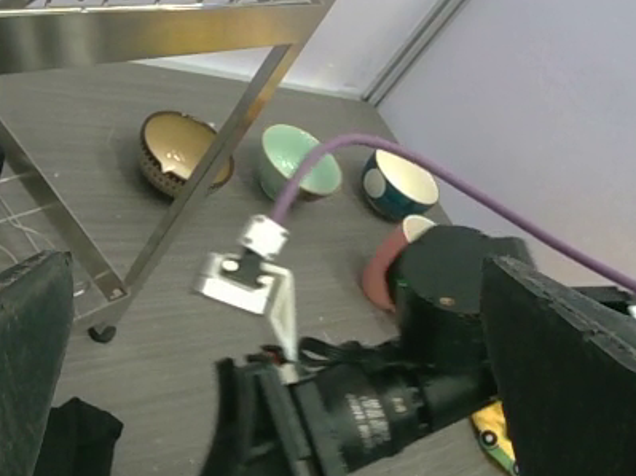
**Question:** please estimate depth for the surface at x=276, y=113
Answer in cm. Leave out the unit.
**Answer:** 101.6

**Question:** Figure out whether the surface at x=600, y=354 or the surface at x=289, y=112 is nearer the camera.
**Answer:** surface at x=600, y=354

**Question:** Could you estimate how far the surface at x=332, y=231 is from the camera (cm)? Leave out the unit.
**Answer:** 90.8

**Question:** Can you tell how far the surface at x=448, y=67 is from the camera (cm)? Leave out the unit.
**Answer:** 114.8

**Question:** Please tell me the depth of the surface at x=69, y=352 as seen from the camera. Answer in cm. Leave out the unit.
**Answer:** 58.2

**Question:** Guess how far the surface at x=98, y=433 is from the lens. Answer in cm. Leave out the unit.
**Answer:** 51.0

